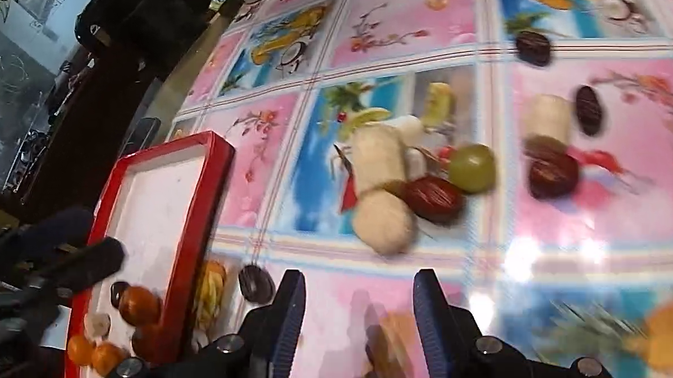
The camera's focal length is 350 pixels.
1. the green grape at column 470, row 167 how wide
About 2.6 cm
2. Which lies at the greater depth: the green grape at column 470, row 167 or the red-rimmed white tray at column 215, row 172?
The red-rimmed white tray
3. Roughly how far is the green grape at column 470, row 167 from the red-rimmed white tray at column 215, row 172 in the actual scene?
About 19.6 cm
